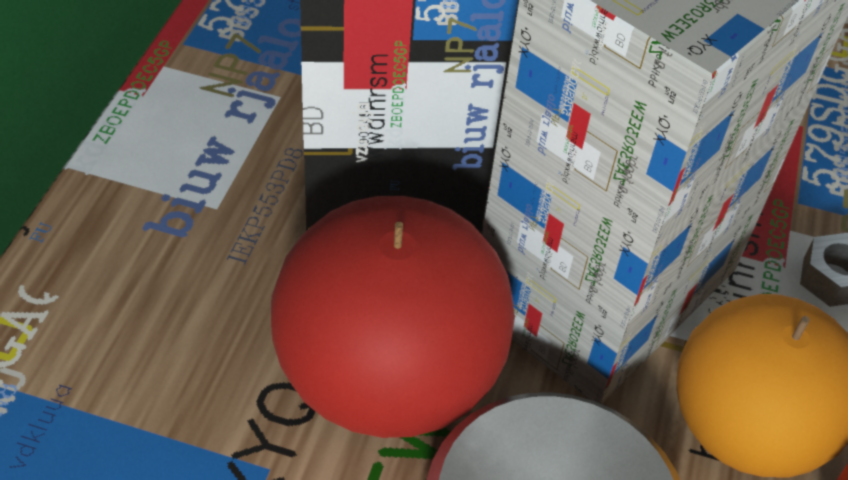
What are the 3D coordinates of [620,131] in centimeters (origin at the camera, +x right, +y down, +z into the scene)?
(5.7, -3.1, 33.3)

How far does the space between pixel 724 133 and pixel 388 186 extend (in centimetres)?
14.0

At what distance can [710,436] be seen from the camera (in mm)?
386

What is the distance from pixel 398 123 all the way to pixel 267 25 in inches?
6.60

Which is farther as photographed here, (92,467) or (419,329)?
(92,467)

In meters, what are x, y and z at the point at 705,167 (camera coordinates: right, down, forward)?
(0.084, -0.022, 0.343)

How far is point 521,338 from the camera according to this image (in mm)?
434

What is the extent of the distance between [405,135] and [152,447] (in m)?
0.142

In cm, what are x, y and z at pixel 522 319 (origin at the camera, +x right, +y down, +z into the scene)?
(3.7, 3.0, 42.7)

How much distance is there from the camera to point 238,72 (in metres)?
0.526

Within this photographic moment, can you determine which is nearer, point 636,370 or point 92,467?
point 92,467

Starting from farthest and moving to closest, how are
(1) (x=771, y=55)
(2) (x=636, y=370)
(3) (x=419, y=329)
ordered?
1. (2) (x=636, y=370)
2. (3) (x=419, y=329)
3. (1) (x=771, y=55)

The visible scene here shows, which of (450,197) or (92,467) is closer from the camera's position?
(92,467)

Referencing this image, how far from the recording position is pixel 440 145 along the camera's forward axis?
1.367 ft

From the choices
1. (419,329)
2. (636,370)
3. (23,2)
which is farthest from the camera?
(23,2)

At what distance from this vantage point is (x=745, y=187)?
39.7 cm

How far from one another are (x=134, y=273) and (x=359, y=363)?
0.437 feet

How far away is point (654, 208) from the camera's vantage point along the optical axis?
34.1cm

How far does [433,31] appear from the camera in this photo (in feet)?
1.230

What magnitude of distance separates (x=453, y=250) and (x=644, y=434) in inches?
3.48

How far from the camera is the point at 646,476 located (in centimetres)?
36.8

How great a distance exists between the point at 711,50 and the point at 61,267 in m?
0.269

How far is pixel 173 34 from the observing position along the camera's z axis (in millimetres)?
540
